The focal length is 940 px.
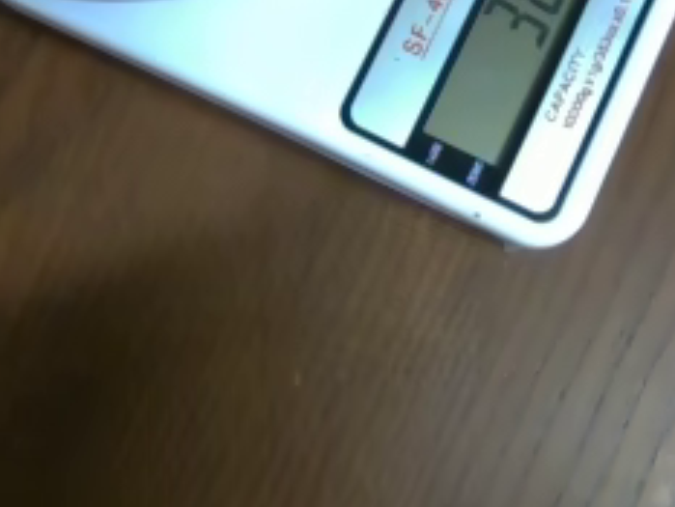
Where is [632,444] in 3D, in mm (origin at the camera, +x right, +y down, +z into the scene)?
(68, 44, 224)

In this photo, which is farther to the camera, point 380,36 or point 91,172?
point 91,172

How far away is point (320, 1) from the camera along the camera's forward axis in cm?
22.0

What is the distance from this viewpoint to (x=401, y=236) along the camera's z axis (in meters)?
0.233

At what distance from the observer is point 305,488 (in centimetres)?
22.7

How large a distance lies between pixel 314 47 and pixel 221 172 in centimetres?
4.1

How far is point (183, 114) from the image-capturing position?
9.47 inches

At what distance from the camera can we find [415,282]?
232 mm

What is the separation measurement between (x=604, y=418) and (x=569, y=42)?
88 mm

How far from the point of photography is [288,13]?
0.220m

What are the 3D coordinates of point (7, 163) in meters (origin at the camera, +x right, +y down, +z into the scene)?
(-0.087, -0.024, 0.242)

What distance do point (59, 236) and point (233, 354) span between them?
54mm

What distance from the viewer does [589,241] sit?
0.231m

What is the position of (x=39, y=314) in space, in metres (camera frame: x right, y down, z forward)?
(-0.075, 0.015, 0.236)

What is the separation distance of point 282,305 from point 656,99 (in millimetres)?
106

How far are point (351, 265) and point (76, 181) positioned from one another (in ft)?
0.243

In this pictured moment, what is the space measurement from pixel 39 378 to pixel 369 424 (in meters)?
0.082

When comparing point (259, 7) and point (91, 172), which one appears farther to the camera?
point (91, 172)

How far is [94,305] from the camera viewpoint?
0.773 ft

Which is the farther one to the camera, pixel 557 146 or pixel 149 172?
pixel 149 172

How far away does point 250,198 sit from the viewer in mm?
237
